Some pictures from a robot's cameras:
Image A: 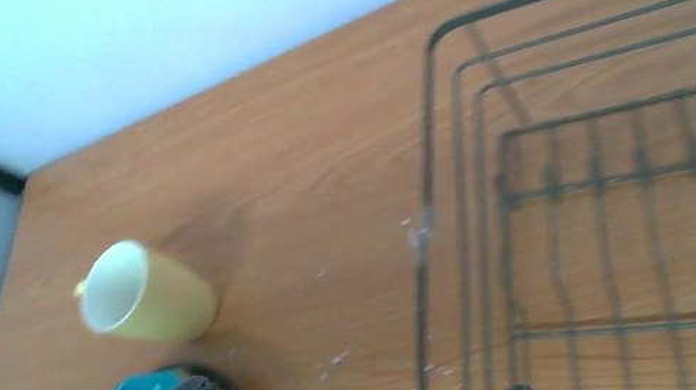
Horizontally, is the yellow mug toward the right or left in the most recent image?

Left

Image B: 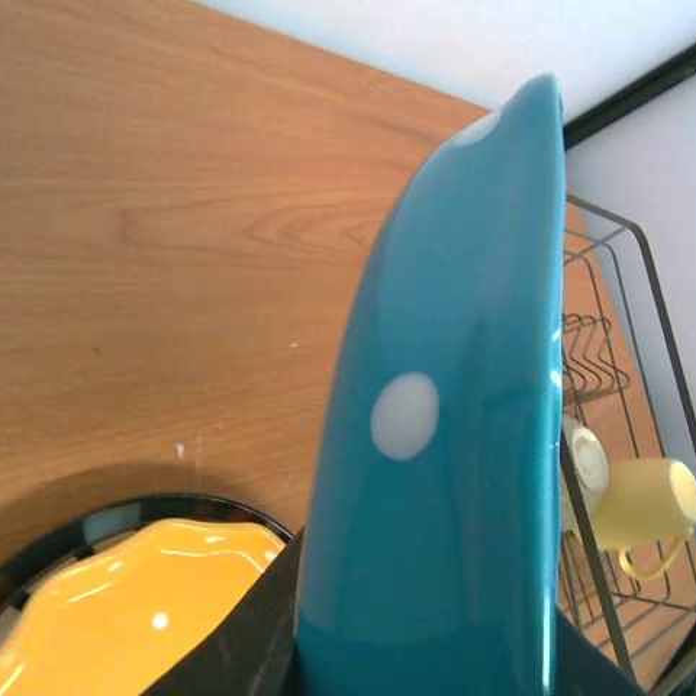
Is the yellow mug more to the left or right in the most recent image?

Right

